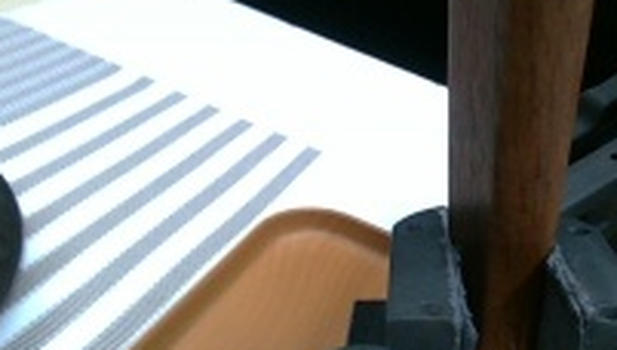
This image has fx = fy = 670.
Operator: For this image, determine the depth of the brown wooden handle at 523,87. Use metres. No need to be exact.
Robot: ~0.08 m
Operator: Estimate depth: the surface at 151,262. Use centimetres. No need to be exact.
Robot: ~31 cm
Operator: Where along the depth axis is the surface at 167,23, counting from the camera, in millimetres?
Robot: ~502 mm
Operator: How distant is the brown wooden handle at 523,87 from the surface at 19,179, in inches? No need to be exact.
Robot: ~12 in
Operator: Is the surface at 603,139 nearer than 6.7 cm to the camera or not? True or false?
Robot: false
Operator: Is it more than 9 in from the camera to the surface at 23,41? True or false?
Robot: true
